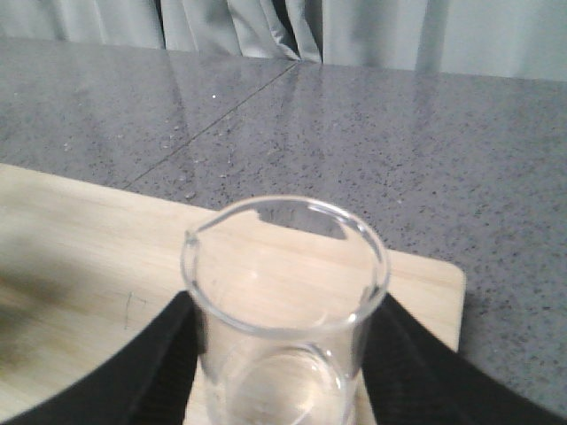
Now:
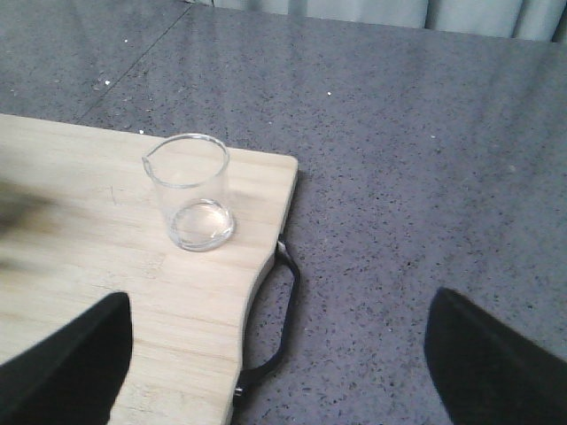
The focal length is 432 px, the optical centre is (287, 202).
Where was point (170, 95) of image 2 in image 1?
[255, 157]
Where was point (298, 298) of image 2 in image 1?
out of view
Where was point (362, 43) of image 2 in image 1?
[529, 101]
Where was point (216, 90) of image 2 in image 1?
[319, 154]
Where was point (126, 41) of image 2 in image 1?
[214, 96]
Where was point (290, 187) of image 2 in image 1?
[456, 328]
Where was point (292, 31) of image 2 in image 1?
[424, 87]
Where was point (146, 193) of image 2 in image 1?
hidden
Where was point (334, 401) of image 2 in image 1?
out of view
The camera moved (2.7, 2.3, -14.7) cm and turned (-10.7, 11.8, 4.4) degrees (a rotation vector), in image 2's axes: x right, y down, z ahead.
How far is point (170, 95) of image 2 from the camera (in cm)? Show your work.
Same point in image 1: (255, 157)
Lens distortion: small
With the camera's turn undone = (255, 157) rotated by (10.7, -11.8, -4.4) degrees = (153, 76)
Shift in y = 76 - 95 = -19 px
Pixels from centre = 76 - 202 = -126 px
Depth = (focal length × move down - pixels from centre × move ahead) / shift = (432 × 2.3 - (-126) × (-14.7)) / (-19) = (993.6 - 1852.2) / (-19) = -858.6 / (-19) = 45.2 cm
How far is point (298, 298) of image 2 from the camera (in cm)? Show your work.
Same point in image 1: out of view, so can't triangulate
Depth ≈ 27.4 cm
